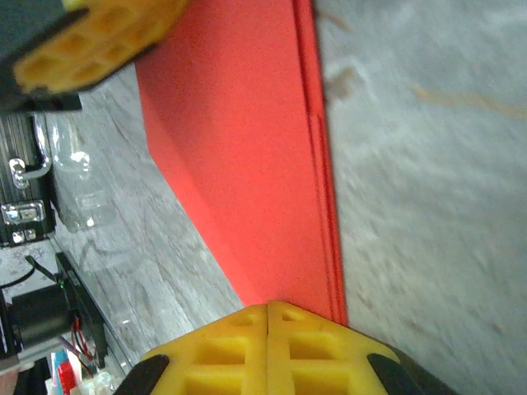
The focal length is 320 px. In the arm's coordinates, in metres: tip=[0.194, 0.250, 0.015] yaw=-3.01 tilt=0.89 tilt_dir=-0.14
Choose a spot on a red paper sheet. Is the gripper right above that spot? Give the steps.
Red paper sheet: at (231, 88)
Going straight down, the gripper lands at: (279, 313)
Error right in the picture ~ -0.016 m
Error up in the picture ~ 0.066 m
Picture right, in the arm's axes = (cos(yaw), sin(yaw)) = (cos(-3.01), sin(-3.01)) = (-0.991, -0.131)
Picture up, in the arm's axes = (-sin(yaw), cos(yaw)) = (0.131, -0.991)
Move = error right * picture right + error up * picture up = -0.016 * (-0.991, -0.131) + 0.066 * (0.131, -0.991) = (0.025, -0.063) m
Target = tip + move = (0.194, 0.250) + (0.025, -0.063) = (0.219, 0.187) m
Distance to move = sqrt(0.025**2 + (-0.063)**2) = 0.068 m
Lined up (within 0.02 m)? 0.068 >= 0.02, so no
